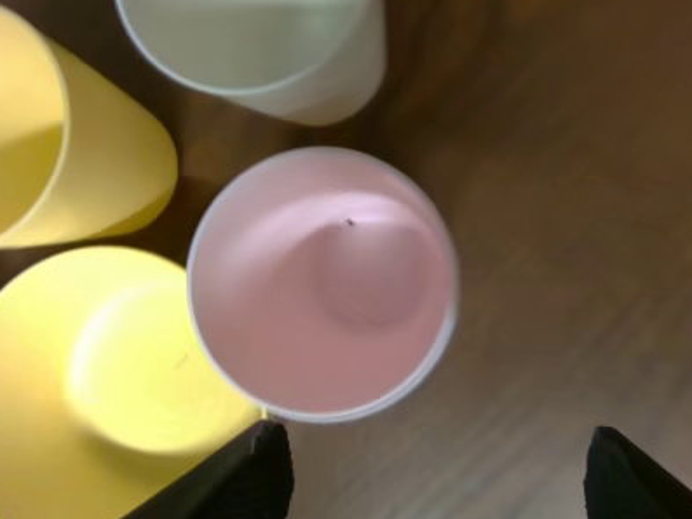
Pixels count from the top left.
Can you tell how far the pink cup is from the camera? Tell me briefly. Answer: The pink cup sits about 23.7 centimetres away.
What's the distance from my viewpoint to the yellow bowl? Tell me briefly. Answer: Maybe 24.8 centimetres.
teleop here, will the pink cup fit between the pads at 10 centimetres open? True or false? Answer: true
